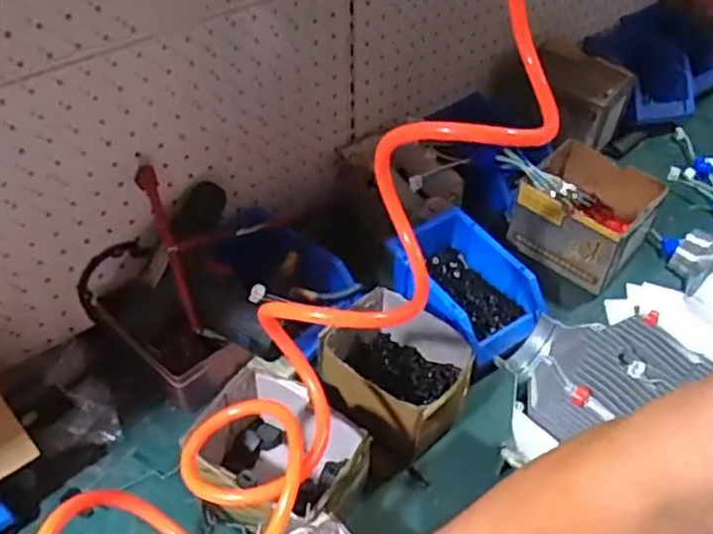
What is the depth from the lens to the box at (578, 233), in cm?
90.4
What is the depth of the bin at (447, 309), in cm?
81.7
